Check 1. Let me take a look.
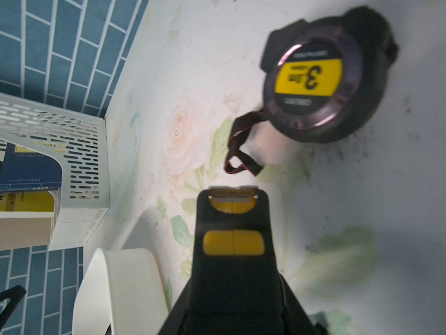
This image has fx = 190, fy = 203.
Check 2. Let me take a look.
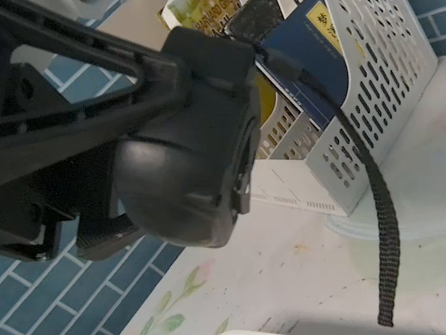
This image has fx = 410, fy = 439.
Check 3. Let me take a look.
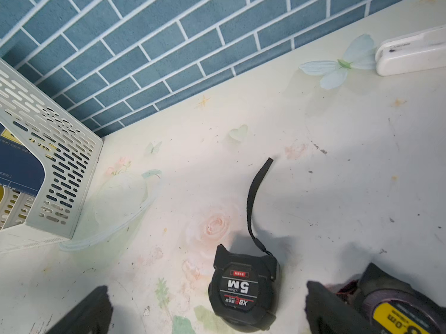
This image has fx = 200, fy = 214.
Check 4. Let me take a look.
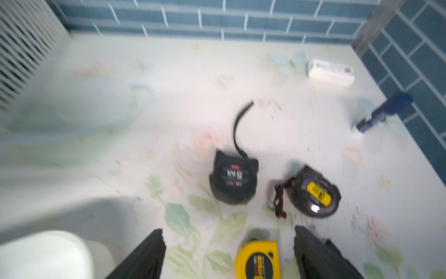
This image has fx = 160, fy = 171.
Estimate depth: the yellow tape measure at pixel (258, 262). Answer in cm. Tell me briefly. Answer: About 18.5 centimetres.
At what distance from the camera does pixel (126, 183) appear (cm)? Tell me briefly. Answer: 24.3 centimetres, roughly.
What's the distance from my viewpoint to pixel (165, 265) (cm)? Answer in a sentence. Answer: I'd estimate 20.1 centimetres.
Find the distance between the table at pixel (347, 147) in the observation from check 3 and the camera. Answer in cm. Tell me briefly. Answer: Approximately 27.8 centimetres.
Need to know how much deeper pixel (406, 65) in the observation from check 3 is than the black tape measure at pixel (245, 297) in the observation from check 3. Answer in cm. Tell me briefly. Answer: 10.4 centimetres.
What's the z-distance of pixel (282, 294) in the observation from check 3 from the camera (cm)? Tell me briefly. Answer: About 21.7 centimetres from the camera.
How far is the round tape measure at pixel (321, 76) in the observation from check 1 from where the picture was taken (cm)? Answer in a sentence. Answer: It's roughly 9.2 centimetres from the lens.
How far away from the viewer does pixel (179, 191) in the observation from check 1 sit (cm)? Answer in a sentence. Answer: It's roughly 24.8 centimetres from the lens.
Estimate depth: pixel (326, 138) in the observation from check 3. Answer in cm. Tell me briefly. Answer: Roughly 29.5 centimetres from the viewpoint.
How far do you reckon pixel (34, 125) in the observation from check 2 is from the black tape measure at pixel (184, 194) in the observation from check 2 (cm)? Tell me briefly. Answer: Roughly 4.9 centimetres in a straight line.
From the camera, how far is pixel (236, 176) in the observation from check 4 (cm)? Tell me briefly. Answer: Estimated at 22.2 centimetres.
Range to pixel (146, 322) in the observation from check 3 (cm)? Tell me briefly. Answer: Roughly 24.9 centimetres.
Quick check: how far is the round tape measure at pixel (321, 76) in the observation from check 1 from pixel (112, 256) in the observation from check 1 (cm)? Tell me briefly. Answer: 27.2 centimetres or so.
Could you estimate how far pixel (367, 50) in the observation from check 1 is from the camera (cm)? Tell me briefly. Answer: Looks like 8.0 centimetres.
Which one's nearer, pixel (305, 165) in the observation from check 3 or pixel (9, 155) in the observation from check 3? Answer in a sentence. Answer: Pretty sure it's pixel (305, 165) in the observation from check 3.
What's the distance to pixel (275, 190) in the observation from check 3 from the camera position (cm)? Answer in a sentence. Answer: That's 28.3 centimetres.
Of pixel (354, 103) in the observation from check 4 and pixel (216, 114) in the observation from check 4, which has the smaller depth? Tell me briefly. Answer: Going with pixel (216, 114) in the observation from check 4.
